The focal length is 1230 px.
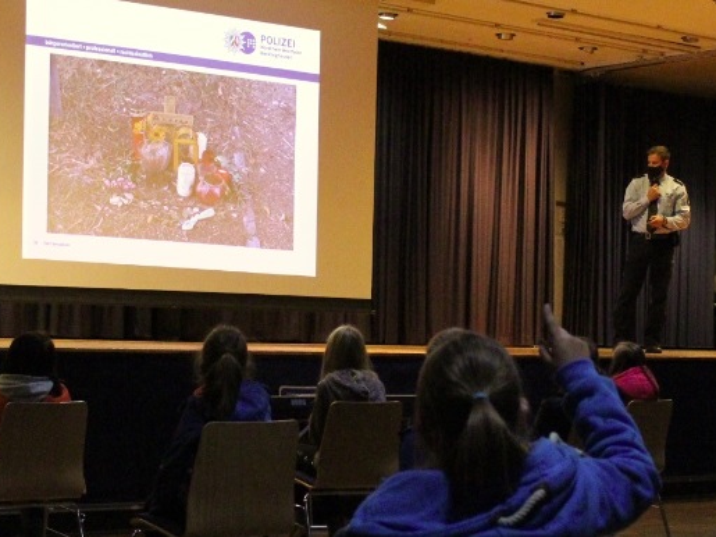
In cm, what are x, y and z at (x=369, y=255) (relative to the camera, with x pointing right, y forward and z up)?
(7, 821, 9)

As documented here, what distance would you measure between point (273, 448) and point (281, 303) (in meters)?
3.70

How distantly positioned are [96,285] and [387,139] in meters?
3.51

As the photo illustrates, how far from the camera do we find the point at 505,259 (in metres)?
10.6

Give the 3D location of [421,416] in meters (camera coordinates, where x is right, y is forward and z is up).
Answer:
(0.09, 1.67, -0.20)

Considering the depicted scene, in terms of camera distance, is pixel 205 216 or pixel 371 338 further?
pixel 371 338

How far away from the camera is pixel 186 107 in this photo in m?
7.59

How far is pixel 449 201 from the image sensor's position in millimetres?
10383

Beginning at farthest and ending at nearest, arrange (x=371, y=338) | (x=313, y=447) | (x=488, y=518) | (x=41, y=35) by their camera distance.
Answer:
(x=371, y=338), (x=41, y=35), (x=313, y=447), (x=488, y=518)

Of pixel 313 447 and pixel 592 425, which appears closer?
pixel 592 425

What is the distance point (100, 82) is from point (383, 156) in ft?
10.6

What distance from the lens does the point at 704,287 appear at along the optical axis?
11.9 metres

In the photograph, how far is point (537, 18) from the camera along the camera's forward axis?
9046mm

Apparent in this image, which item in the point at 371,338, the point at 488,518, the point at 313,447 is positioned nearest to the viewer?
the point at 488,518

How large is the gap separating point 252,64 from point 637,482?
6.27 m

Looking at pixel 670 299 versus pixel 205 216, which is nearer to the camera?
pixel 205 216

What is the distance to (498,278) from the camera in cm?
1060

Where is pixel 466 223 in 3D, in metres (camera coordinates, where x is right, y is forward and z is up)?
(0.92, 10.48, 0.38)

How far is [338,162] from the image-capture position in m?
8.15

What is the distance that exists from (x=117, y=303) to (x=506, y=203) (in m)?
4.36

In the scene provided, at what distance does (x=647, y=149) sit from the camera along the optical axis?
37.9 ft

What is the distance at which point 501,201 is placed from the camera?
10598 millimetres

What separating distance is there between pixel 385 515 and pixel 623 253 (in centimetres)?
1003
